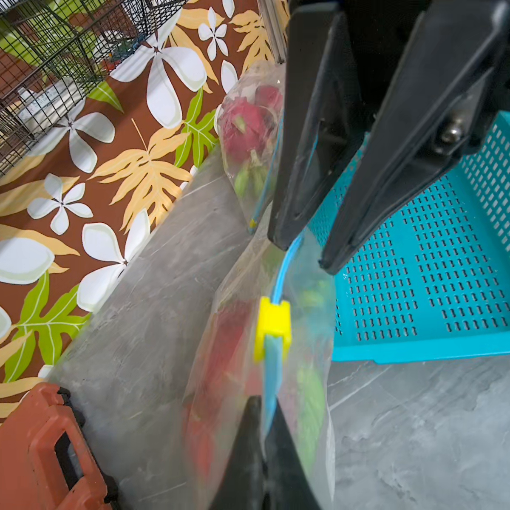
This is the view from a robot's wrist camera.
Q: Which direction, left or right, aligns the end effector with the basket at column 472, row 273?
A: My answer: right.
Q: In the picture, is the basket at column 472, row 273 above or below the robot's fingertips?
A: The basket at column 472, row 273 appears above the robot's fingertips in the picture.
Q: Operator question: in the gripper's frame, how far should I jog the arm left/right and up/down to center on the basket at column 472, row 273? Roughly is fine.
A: You'd move 26 cm to the right and 9 cm down.
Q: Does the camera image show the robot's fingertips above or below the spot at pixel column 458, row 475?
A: In the camera image, the robot's fingertips are above the spot at pixel column 458, row 475.
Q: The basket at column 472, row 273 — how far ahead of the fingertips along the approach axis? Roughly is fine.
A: Roughly 24 cm.
